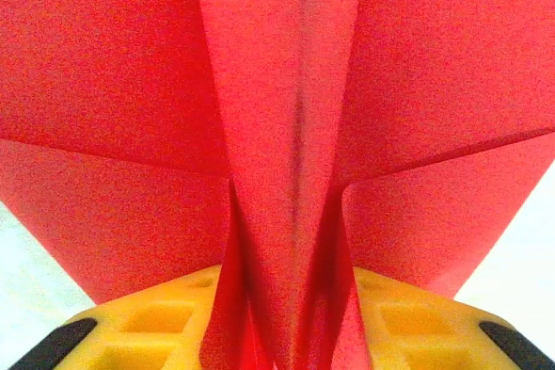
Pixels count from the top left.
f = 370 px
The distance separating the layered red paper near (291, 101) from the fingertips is 4.8 centimetres.
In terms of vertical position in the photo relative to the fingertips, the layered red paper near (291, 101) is further up.
